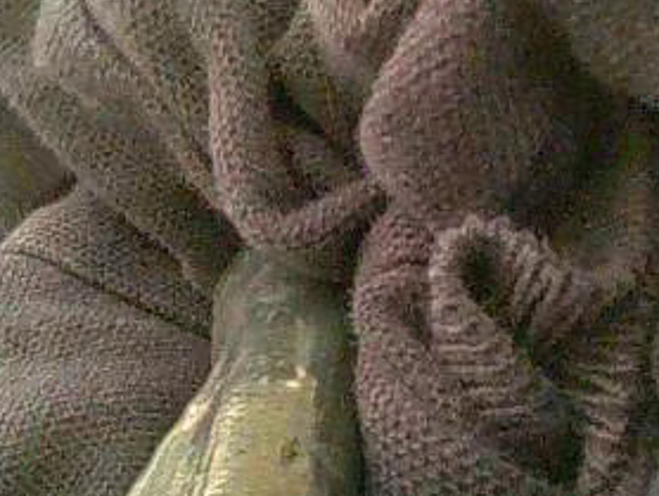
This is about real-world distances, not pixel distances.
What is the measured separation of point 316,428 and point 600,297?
0.79 inches

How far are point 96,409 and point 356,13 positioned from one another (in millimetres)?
41

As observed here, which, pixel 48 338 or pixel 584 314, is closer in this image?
pixel 584 314

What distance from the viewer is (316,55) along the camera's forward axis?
0.255ft

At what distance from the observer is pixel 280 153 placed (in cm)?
7.8

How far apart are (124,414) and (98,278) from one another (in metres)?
0.016

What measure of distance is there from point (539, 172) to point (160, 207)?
41mm

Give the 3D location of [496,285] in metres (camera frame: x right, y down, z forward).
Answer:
(0.011, 0.002, 0.063)

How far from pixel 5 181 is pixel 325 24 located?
0.052 meters

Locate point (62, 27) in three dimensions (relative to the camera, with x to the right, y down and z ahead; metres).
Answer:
(-0.023, -0.019, 0.083)

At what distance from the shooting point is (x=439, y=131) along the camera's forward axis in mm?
62

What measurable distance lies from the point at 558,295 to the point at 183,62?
37 millimetres

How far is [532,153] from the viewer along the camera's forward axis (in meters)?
0.065

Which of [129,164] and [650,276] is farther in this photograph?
[129,164]

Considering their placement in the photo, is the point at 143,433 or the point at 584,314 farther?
the point at 143,433

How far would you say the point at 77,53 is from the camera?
0.083 meters

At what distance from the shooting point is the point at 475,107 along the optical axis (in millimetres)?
62

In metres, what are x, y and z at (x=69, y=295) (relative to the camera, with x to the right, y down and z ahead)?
(-0.025, 0.005, 0.097)

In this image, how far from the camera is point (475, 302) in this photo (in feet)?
0.210

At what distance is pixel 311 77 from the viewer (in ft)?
0.255

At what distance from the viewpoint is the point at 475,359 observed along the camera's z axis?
0.062 meters
